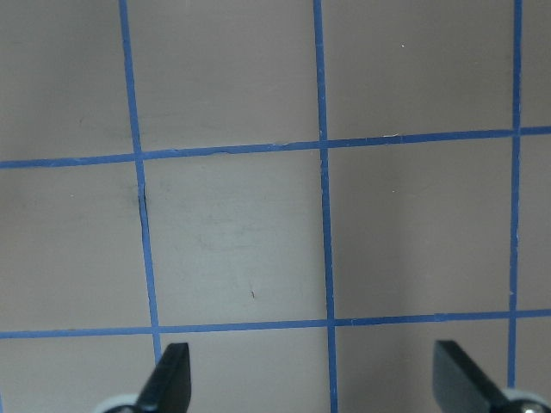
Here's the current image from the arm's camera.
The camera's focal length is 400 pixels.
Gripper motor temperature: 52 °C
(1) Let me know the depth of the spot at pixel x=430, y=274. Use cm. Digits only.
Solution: 52.6
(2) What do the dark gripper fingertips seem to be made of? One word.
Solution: Rubber
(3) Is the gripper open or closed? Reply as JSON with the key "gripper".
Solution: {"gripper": "open"}
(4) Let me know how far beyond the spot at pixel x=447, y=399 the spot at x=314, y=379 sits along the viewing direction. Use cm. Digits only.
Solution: 41.7
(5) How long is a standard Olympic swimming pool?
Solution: An Olympic swimming pool is 50 metres long.
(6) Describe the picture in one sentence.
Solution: A flat grey-brown surface is divided into a grid by blue lines, with two dark gripper fingertips at the bottom edge.
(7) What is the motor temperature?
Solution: 52 °C
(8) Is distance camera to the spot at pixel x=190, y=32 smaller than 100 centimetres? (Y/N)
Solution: Y.
